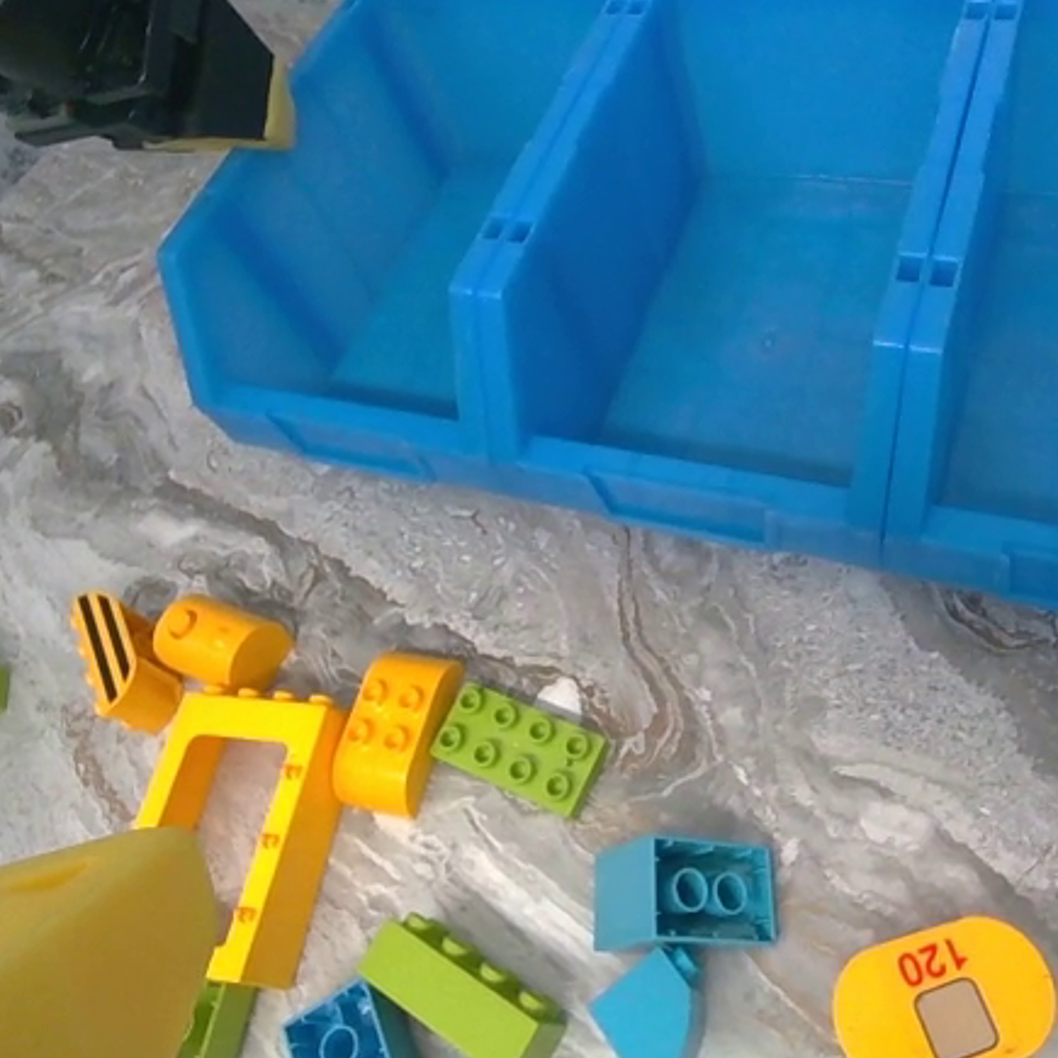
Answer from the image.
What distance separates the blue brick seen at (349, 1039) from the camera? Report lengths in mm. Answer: About 314 millimetres.
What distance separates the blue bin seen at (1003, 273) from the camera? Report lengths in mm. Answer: About 431 millimetres.
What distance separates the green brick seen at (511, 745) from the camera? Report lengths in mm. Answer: About 359 millimetres.
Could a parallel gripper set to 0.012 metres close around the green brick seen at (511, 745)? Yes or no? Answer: no
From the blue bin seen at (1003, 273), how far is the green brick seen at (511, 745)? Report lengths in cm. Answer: Around 29.8 centimetres, point to point.
